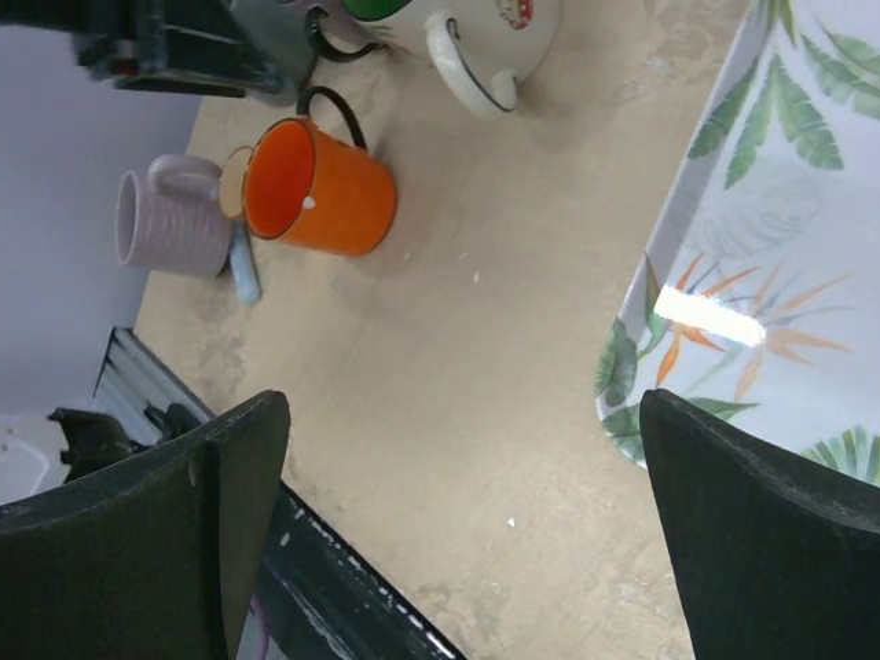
Looking from the bottom of the picture upward, is the white mug at (486, 37) seen earlier than the orange mug at (286, 175)?
=> No.
To crop this photo so the orange mug at (286, 175) is cut out but the white mug at (486, 37) stays in, which side should be trimmed: left or right?
=> Left.
If a level laser beam moves upward across the image from its bottom, which of the white mug at (486, 37) or the orange mug at (286, 175) does it cross first?
=> The orange mug.
Making a two-panel strip of the orange mug at (286, 175) and the white mug at (486, 37) arranged as they are in the photo, which panel goes on the right, the white mug at (486, 37) or the orange mug at (286, 175)?
=> The white mug.
Would the test x < width / 2 evaluate to true for the leaf-print tray at (829, 310)?
=> No.
